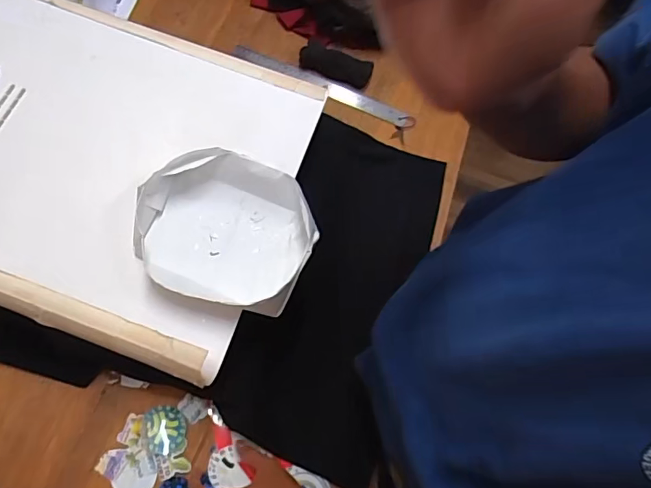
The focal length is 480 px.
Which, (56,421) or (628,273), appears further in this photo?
(56,421)

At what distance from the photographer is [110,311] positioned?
1.604ft

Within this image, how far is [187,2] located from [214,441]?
75.2 cm

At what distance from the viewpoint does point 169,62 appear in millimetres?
596

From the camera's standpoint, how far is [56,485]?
55.8 centimetres

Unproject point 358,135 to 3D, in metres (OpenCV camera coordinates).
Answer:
(0.048, -0.170, 0.756)

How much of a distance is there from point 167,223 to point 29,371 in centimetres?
29.2

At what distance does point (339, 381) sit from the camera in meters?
0.724

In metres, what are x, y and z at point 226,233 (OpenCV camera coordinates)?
(-0.115, -0.012, 0.535)

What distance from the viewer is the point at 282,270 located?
1.740 ft

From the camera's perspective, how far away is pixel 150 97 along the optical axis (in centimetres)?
59.7

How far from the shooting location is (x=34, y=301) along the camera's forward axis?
1.559ft

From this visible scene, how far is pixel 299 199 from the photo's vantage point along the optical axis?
20.63 inches

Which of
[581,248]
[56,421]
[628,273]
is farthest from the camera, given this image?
[56,421]

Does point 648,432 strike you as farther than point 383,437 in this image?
No

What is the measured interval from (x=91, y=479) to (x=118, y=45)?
0.558 meters

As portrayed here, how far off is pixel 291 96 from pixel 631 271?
440 mm

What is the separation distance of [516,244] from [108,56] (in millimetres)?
532

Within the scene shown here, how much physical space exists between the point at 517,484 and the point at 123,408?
46.5 cm

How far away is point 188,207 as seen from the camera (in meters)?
0.532

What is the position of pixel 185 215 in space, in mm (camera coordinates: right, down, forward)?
(-162, -33, 530)

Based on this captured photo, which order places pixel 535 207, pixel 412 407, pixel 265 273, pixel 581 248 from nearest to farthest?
pixel 581 248 → pixel 535 207 → pixel 412 407 → pixel 265 273
